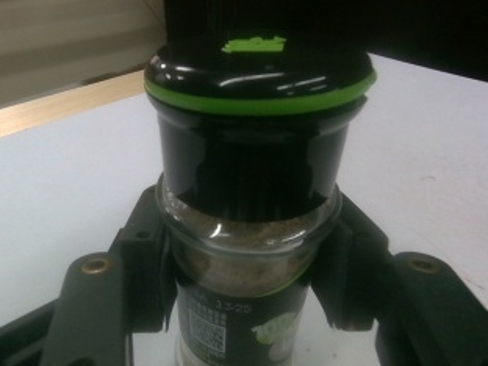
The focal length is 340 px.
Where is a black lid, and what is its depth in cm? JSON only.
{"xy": [255, 75], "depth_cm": 4.7}
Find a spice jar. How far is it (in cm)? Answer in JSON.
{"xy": [258, 99], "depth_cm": 4.6}
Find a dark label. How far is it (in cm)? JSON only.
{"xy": [236, 329], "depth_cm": 7.4}
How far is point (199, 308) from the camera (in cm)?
7.5
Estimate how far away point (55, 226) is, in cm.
18.6
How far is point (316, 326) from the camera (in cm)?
14.2
